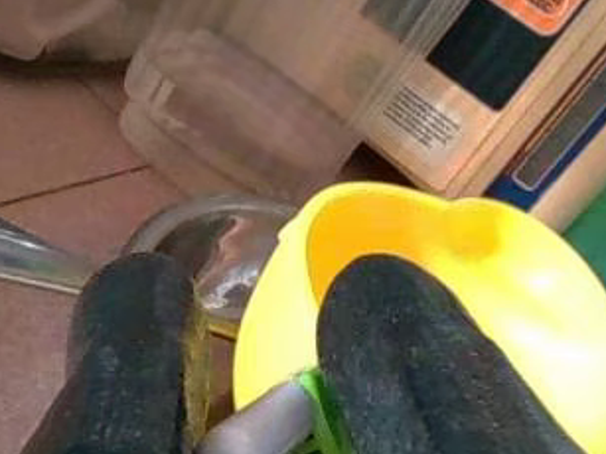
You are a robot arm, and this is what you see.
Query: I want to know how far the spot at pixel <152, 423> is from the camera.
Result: 6.6 centimetres
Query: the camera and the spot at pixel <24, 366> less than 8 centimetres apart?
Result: no
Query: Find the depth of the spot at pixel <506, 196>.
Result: 32.9 centimetres
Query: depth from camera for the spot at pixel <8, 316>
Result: 18.1 centimetres
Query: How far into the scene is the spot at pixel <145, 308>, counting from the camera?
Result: 8.4 centimetres
